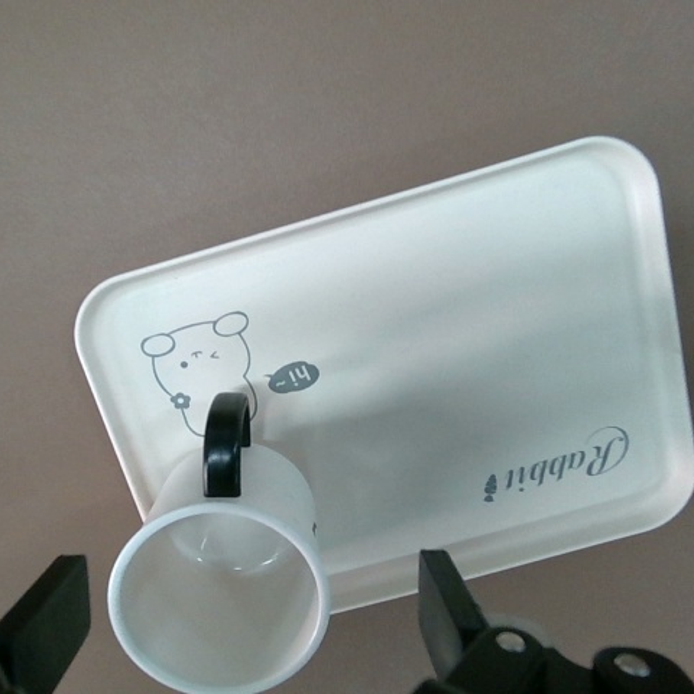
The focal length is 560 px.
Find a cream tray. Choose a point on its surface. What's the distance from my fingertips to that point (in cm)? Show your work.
Where the fingertips would meet: at (257, 565), depth ≈ 16.4 cm
Cream tray: at (446, 288), depth ≈ 29.5 cm
Ahead = object depth − fingertip depth = 29.5 − 16.4 = 13.1 cm
Right of the fingertips ≈ 9.1 cm
Down from the fingertips ≈ -9.7 cm
Straight-line distance = √(ahead² + right² + down²) = √(13.1² + 9.1² + (-9.7)²) = 18.7 cm
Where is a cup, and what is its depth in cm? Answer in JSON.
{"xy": [220, 606], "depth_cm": 29.9}
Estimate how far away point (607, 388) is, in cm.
30.9
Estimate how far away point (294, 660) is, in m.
0.250
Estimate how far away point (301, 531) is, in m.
0.237
